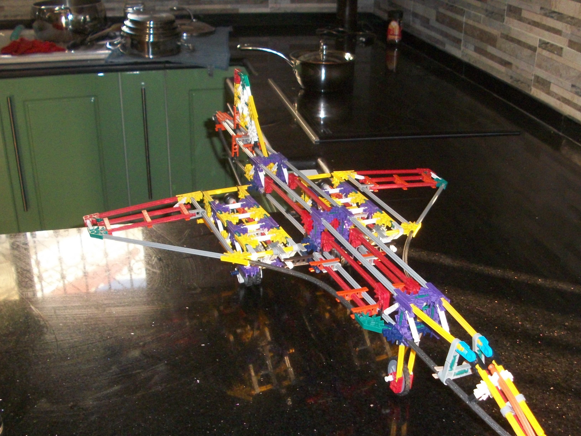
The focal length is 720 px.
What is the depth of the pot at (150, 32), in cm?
231.7
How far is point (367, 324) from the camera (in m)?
0.734
